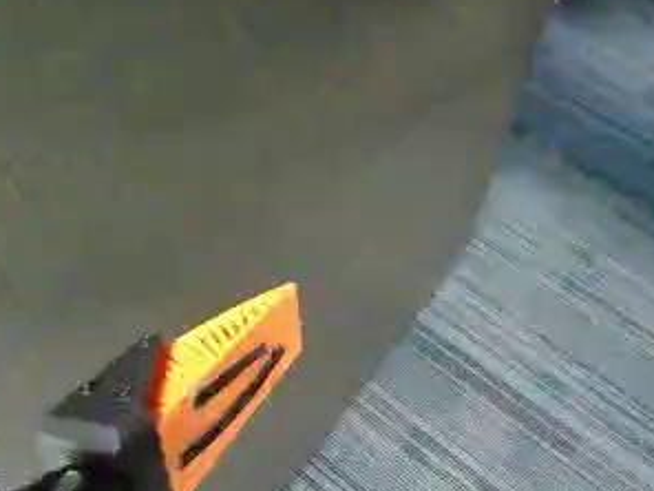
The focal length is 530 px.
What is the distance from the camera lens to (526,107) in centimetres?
151.2

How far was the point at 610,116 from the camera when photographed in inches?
59.09

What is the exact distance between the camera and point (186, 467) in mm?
152

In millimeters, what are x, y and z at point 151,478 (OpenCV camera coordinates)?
(-35, 49, 138)

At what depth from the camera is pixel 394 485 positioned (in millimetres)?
975

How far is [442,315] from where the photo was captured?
1.147 m

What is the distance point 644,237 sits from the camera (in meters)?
1.231

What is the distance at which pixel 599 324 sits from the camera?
111.1 cm

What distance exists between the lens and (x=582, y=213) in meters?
1.282

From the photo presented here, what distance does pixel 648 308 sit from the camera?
112.4 cm
